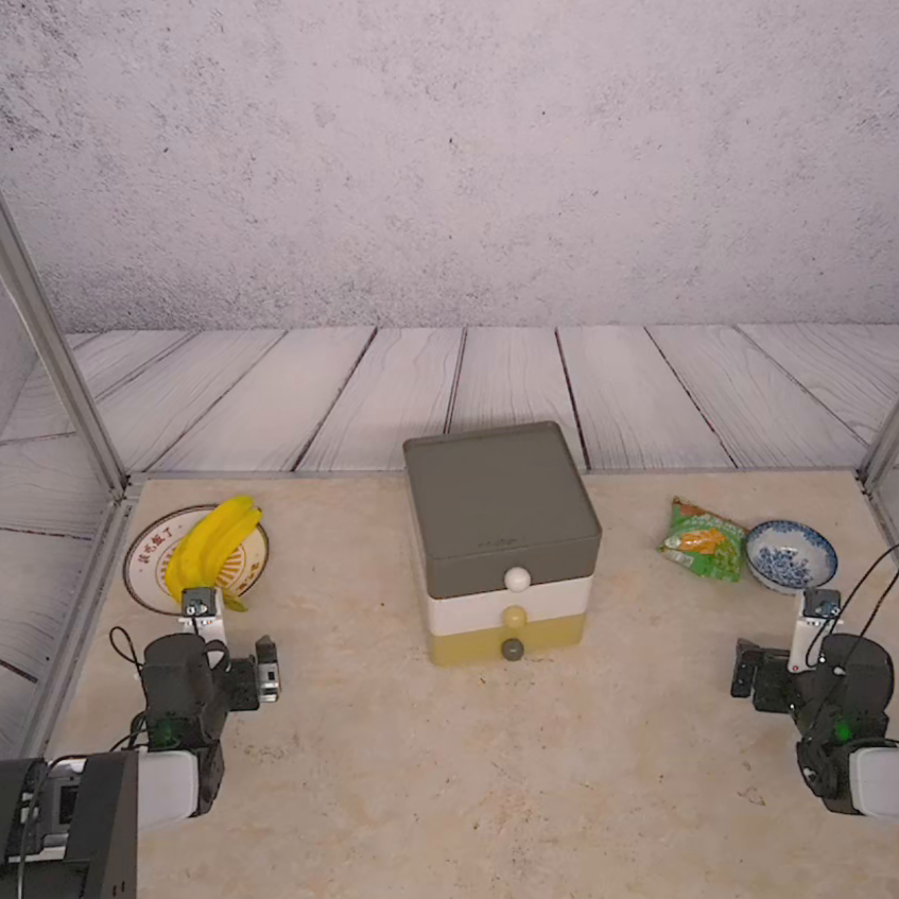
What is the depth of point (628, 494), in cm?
121.7
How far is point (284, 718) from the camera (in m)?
0.979
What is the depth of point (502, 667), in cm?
101.7
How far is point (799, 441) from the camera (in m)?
1.236
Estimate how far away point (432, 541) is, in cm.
88.2
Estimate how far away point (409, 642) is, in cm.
104.1
